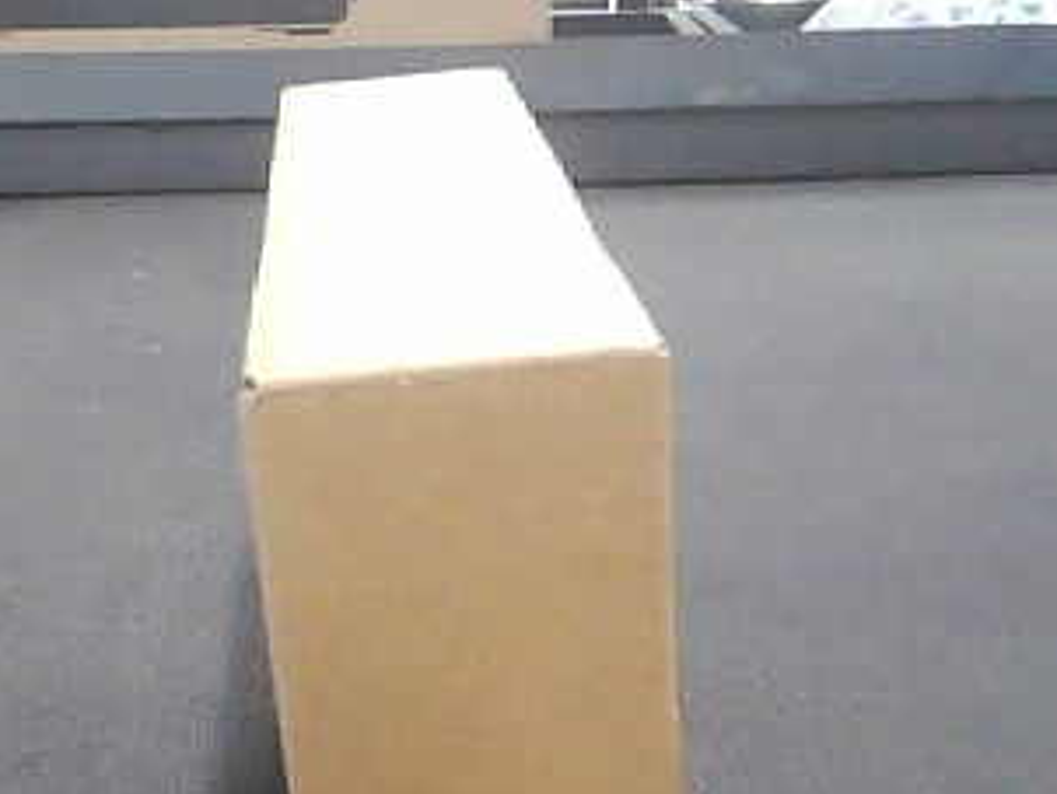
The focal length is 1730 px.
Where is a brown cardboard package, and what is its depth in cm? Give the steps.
Location: (460, 383)
Edges: (262, 590), (668, 577)
Span in pixels = √((668 - 262)² + (590 - 577)²) = 406 px
True span ≈ 5.1 cm
Distance = focal length × true span / span in pixels = 1730 × 5.1 / 406 = 21.7 cm
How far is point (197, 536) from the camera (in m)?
0.539
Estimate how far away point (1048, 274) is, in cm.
78.0
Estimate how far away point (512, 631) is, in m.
0.223
